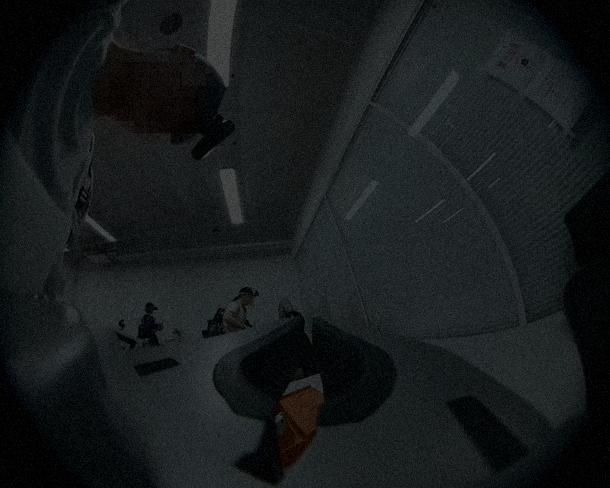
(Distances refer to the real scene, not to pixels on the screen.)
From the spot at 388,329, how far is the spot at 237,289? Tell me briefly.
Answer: The distance is about 3.22 metres.
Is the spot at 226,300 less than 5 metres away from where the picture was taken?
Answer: yes
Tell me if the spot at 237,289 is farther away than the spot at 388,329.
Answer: yes
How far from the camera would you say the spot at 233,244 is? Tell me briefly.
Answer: The spot at 233,244 sits about 3.30 metres away.
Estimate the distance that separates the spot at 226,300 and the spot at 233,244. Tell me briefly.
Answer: 1.34 metres
